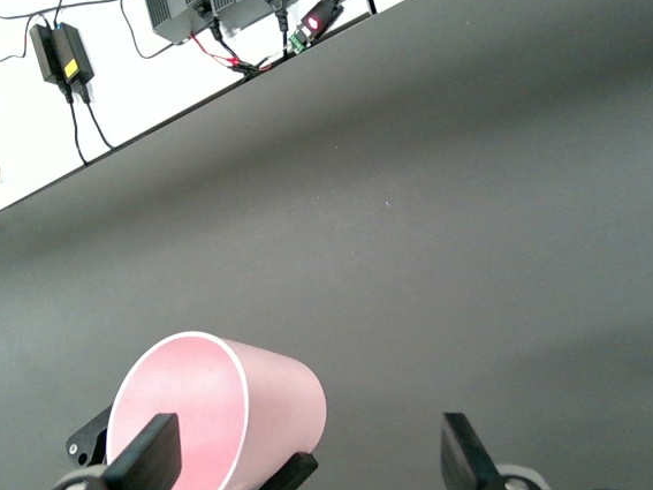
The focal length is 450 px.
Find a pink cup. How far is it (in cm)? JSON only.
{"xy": [248, 402], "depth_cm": 16.4}
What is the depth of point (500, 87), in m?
0.533
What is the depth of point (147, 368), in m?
0.202
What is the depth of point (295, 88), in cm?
64.3
